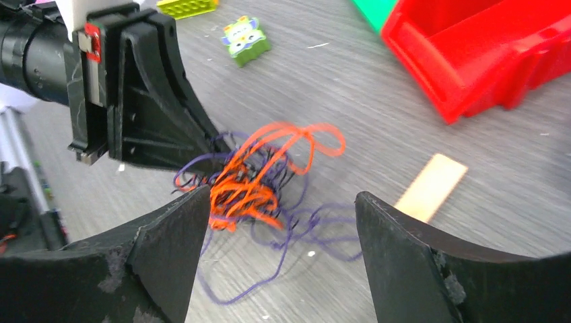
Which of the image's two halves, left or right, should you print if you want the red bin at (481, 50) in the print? Right
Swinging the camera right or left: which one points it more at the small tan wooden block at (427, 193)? Right
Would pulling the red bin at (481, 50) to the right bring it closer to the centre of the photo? No
